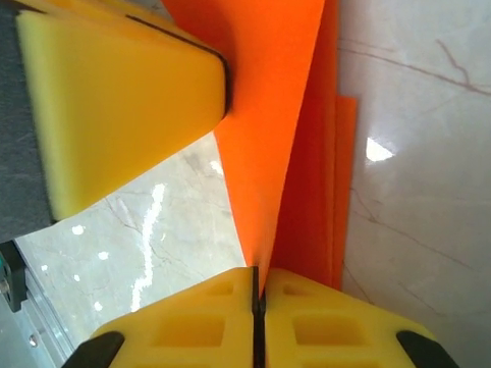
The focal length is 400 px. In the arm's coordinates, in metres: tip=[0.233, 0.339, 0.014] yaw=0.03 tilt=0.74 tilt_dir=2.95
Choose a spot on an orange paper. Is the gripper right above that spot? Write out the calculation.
Orange paper: pixel (258, 45)
Where the gripper would land: (274, 277)
Offset right in the picture ≈ 0.001 m
Offset up in the picture ≈ 0.055 m
Picture right, in the arm's axes = (cos(yaw), sin(yaw)) = (cos(0.03), sin(0.03)) = (1.000, 0.030)
Picture up, in the arm's axes = (-sin(yaw), cos(yaw)) = (-0.030, 1.000)
Move = offset right × picture right + offset up × picture up = 0.001 × (1.000, 0.030) + 0.055 × (-0.030, 1.000) = (-0.001, 0.055) m
New position = tip + move = (0.233, 0.339) + (-0.001, 0.055) = (0.232, 0.394) m
Length of the move = √((-0.001)² + 0.055²) = 0.055 m
Lined up (within 0.02 m)? 0.055 ≥ 0.02, so no
